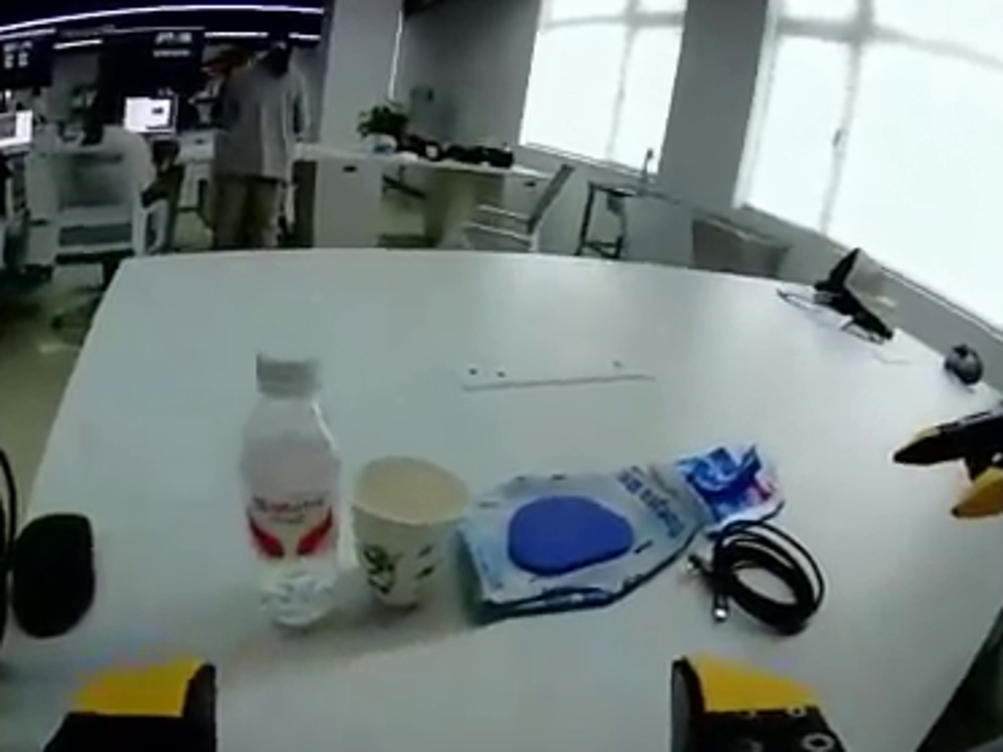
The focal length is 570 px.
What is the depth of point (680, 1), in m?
2.821
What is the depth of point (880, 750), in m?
0.262
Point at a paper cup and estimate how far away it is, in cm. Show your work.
Location: (408, 502)
Edge pixels: (376, 595), (423, 460)
Size in the image = sqrt((423 - 376)^2 + (595 - 460)^2) = 143 px
Real size ≈ 9.2 cm
Distance = focal length * real size / size in the image = 570 * 9.2 / 143 = 36.7 cm
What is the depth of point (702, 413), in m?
0.683
